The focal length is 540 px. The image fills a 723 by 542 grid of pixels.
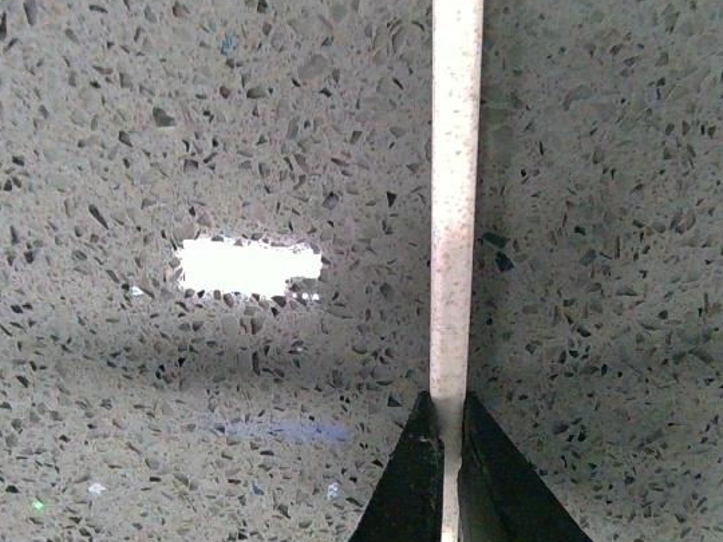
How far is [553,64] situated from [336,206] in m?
0.041

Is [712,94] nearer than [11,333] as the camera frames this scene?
Yes

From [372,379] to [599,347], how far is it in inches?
1.68

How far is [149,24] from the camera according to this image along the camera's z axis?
0.281 feet

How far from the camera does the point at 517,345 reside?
9.7cm

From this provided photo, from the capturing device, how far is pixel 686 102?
83 millimetres

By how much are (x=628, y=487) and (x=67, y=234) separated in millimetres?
119

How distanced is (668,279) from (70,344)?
0.111 meters

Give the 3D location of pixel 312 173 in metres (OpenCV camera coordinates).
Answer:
(-0.008, -0.016, 0.091)

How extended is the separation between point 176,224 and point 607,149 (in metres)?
0.074

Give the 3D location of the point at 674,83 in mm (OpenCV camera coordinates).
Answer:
(50, -30, 82)

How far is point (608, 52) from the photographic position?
0.082 meters

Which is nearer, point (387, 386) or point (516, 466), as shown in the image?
point (516, 466)

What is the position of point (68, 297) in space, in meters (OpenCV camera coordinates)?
(-0.054, 0.005, 0.101)

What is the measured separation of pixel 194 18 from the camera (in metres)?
0.085

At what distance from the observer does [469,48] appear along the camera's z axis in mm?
79

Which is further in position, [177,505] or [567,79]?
[177,505]

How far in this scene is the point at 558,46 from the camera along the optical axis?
8.2 centimetres

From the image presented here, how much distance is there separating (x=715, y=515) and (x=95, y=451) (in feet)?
0.425

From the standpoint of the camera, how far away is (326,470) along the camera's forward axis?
0.108m

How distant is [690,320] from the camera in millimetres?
94
